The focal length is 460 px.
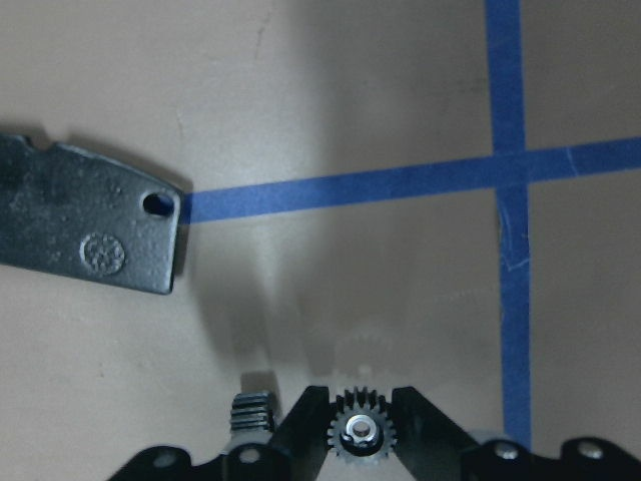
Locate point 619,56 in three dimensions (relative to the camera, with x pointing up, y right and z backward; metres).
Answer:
(0.055, 0.088, -0.137)

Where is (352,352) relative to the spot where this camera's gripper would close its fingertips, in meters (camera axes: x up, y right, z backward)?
(0.019, -0.002, -0.004)

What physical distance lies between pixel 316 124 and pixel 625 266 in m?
0.112

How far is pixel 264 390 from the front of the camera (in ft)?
0.554

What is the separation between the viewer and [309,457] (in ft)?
0.388

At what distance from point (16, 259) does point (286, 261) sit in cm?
8.5

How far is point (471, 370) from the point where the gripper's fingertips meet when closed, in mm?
42

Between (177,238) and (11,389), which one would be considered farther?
(11,389)

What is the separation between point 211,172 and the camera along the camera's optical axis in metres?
0.148

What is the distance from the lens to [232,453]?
10.4cm

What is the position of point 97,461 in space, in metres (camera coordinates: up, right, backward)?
(-0.084, -0.087, -0.178)

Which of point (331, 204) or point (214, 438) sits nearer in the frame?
point (331, 204)

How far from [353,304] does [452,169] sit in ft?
0.181

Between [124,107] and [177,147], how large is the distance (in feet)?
0.065

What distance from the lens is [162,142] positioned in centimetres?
14.6

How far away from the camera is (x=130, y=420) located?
0.173 meters

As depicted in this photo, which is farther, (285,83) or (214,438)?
(214,438)

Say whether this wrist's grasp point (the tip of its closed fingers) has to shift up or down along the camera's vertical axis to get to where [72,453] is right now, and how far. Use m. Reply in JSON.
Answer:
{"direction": "down", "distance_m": 0.023}

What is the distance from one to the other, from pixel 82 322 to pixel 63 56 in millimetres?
87

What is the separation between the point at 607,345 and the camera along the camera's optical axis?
0.161 metres

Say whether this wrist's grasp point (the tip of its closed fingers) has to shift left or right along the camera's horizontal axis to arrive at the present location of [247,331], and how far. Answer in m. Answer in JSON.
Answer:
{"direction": "left", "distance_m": 0.039}

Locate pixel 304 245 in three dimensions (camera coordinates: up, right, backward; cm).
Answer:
(-0.1, -0.6, -15.4)

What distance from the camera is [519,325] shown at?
16.0 cm

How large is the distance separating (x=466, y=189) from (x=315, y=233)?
0.050 m

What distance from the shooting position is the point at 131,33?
138mm
